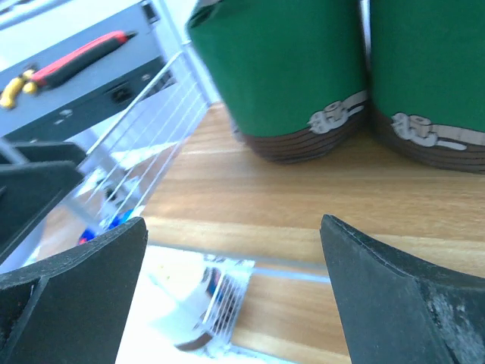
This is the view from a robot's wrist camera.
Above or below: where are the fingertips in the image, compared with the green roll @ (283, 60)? below
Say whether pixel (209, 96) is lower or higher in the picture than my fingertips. higher
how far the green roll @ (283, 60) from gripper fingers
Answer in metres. 0.092 metres
